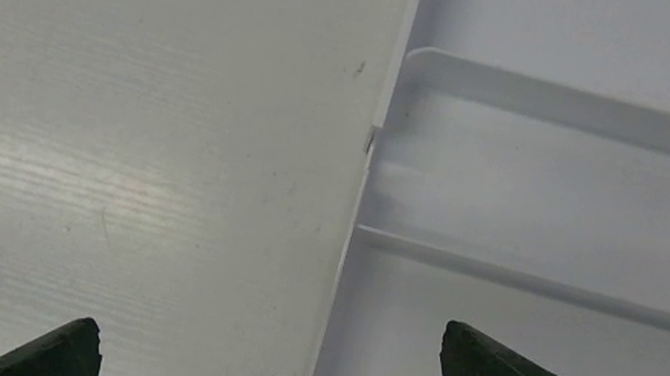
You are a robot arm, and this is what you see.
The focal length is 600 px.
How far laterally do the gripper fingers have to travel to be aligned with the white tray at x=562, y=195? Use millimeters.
132 mm right
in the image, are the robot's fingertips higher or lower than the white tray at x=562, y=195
lower
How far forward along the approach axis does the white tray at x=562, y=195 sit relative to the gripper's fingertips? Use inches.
~4.7 in
